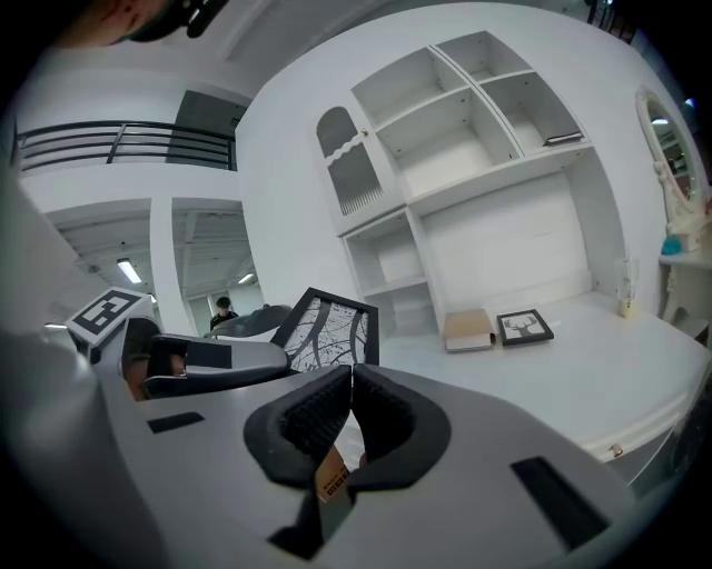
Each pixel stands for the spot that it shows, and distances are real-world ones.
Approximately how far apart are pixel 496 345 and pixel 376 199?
627 mm

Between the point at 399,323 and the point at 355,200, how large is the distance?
63.7cm

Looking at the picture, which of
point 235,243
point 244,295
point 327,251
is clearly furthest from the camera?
point 244,295

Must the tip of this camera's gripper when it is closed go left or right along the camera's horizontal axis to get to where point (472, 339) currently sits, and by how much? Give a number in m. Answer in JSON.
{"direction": "right", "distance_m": 0.366}

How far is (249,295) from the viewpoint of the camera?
5.260 meters

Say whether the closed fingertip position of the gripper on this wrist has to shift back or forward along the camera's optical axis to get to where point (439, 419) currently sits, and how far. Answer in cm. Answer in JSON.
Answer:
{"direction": "back", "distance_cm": 5.9}

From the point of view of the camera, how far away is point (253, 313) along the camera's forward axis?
912mm

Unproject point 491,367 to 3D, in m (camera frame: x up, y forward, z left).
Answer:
(-0.228, 0.350, -0.366)

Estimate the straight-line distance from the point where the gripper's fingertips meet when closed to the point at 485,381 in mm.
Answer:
438

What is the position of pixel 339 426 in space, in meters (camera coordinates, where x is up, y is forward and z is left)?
(-0.093, 0.089, 0.010)

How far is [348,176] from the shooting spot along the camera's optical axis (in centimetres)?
60.2

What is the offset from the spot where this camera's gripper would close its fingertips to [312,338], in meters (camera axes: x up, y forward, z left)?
(-0.007, 0.065, 0.038)

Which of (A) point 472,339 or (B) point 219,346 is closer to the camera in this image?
(B) point 219,346

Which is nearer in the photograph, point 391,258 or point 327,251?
point 391,258

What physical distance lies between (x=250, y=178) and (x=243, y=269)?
4234 millimetres

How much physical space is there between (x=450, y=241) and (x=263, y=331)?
106.8cm

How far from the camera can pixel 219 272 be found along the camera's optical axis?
4.387m

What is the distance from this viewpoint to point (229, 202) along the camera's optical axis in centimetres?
171.3

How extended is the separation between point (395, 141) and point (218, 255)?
4.394m

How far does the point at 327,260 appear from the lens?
1.105m

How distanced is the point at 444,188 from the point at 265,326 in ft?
3.479

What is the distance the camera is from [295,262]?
1297 millimetres

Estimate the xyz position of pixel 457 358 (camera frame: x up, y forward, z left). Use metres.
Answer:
(-0.237, 0.449, -0.320)

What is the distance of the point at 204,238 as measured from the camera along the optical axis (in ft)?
7.930

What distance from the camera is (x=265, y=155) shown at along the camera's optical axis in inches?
52.93

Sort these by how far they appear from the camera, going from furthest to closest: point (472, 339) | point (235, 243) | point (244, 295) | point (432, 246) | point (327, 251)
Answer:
1. point (244, 295)
2. point (235, 243)
3. point (327, 251)
4. point (432, 246)
5. point (472, 339)

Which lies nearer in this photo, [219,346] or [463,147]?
[219,346]
